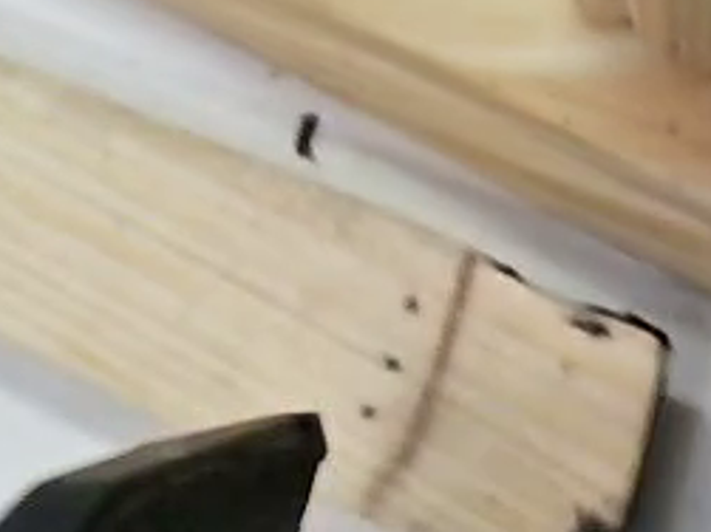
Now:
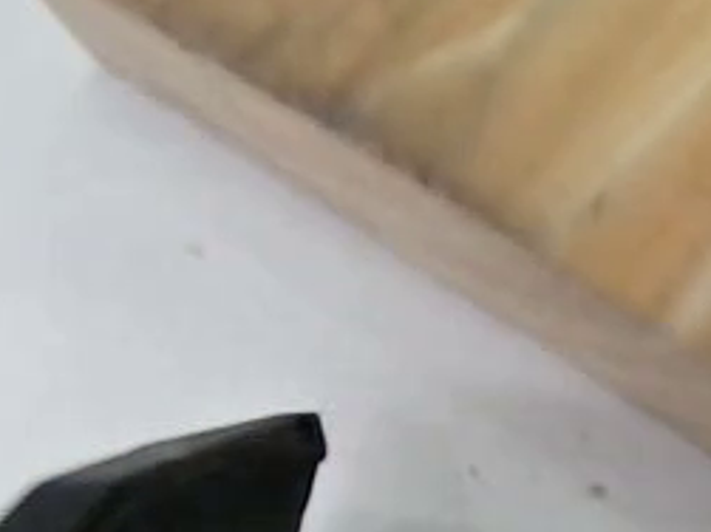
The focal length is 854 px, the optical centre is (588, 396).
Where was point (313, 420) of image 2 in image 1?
on the gripper
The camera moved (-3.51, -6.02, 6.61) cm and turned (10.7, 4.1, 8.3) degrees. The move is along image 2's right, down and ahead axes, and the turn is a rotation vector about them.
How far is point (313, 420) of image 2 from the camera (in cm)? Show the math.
In image 1: it moves with the camera, so can't triangulate
Depth by eye ≈ 9.1 cm
